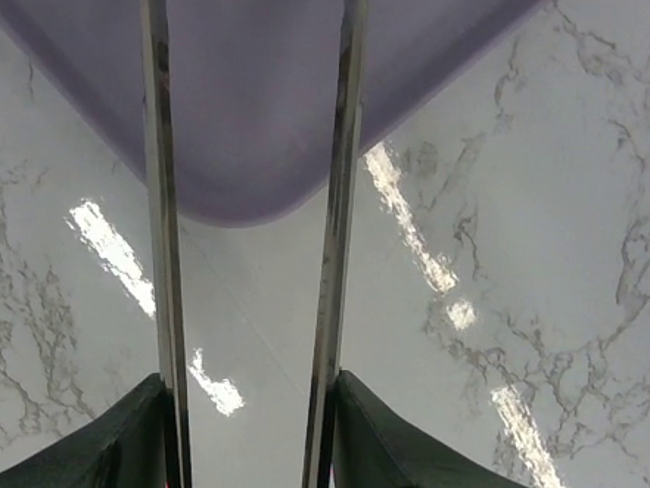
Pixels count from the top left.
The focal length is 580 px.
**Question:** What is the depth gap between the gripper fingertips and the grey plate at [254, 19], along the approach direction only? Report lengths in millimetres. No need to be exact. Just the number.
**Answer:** 99

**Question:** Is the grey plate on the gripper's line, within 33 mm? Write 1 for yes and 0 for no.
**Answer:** 0

